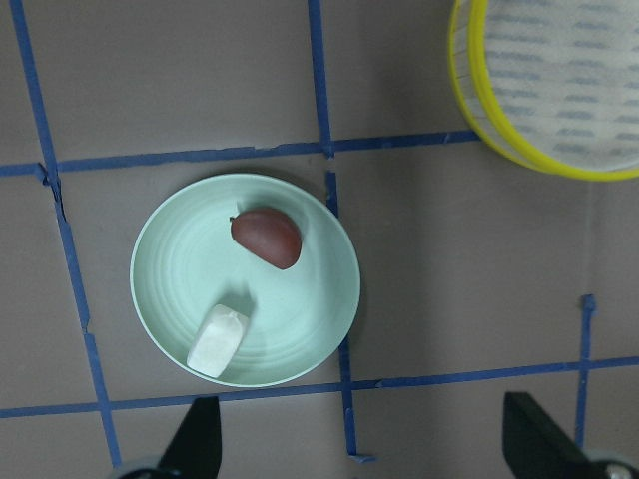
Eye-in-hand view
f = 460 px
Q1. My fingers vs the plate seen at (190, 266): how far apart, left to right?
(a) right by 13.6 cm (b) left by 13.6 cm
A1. b

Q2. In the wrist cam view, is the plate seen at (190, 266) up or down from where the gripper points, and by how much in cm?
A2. Up by 0.4 cm

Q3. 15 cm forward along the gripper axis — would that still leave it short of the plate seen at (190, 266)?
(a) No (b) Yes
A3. b

